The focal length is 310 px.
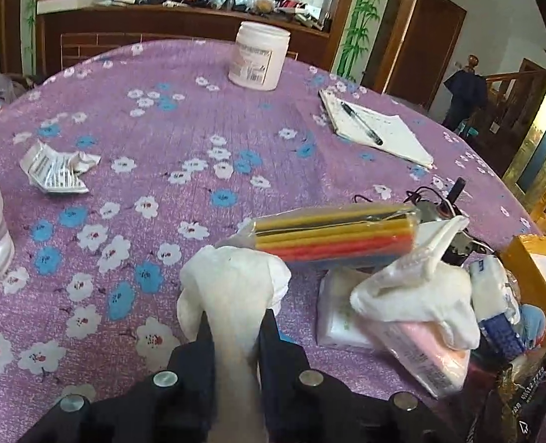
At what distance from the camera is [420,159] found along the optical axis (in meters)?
0.437

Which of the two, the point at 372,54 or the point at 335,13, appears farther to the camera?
the point at 372,54

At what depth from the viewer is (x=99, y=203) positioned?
20.2cm

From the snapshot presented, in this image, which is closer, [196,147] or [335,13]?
[196,147]

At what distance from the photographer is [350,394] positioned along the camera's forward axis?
70mm

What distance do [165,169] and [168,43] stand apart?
15.43 inches

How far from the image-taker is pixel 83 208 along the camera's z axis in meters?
0.193

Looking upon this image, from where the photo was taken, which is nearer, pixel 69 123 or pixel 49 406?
pixel 49 406

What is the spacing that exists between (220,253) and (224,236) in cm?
8.2

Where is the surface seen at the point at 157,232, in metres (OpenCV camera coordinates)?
(-0.077, 0.007, 0.196)

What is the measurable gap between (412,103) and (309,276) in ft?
17.442

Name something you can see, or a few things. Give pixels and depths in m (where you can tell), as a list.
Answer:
- purple flowered tablecloth (149, 142): 0.280 m
- white rag (414, 297): 0.134 m
- pink pack (424, 352): 0.136 m
- white cloth (234, 297): 0.107 m
- black foil bag (514, 407)
- white jar (259, 54): 0.438 m

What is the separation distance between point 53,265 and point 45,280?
0.039 ft

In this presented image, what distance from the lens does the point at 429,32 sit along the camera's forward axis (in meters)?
3.785

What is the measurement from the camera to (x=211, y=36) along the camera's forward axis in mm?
985

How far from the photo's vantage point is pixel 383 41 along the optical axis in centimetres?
112.7

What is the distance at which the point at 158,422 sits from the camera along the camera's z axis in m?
0.060

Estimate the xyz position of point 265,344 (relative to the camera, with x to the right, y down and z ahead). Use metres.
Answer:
(-0.002, 0.040, 0.093)
